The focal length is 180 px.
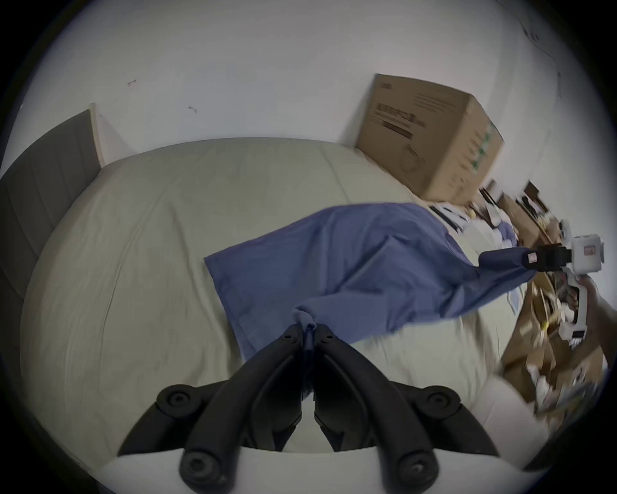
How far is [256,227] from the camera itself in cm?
32.9

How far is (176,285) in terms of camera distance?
21.8 cm

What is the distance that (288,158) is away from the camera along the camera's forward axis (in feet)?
1.955

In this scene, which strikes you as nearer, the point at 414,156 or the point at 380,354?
the point at 380,354

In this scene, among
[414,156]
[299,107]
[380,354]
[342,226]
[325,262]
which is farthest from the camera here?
[299,107]

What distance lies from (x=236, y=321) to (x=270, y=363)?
0.521 ft

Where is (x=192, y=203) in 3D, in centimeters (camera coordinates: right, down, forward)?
(-25.9, -9.8, 34.4)

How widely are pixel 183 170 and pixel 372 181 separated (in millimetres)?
637

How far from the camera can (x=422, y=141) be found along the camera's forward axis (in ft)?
1.877

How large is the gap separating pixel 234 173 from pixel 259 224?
0.242 meters

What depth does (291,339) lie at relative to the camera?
83 mm

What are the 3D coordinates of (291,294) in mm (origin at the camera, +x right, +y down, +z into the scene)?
(-22, 62, 237)

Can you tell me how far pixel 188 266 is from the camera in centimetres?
24.3

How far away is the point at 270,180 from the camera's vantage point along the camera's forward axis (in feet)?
1.512

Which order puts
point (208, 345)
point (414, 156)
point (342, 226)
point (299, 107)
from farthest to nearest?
point (299, 107)
point (414, 156)
point (342, 226)
point (208, 345)

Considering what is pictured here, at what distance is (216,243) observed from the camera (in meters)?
0.285

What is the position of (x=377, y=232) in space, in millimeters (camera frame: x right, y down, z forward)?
(142, -32, 363)

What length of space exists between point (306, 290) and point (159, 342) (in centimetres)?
21.4

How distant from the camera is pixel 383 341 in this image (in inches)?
8.78

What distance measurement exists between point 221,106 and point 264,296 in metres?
0.893

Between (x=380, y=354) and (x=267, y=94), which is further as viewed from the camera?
(x=267, y=94)

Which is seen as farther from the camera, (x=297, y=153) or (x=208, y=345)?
(x=297, y=153)

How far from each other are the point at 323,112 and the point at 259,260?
92.9 centimetres
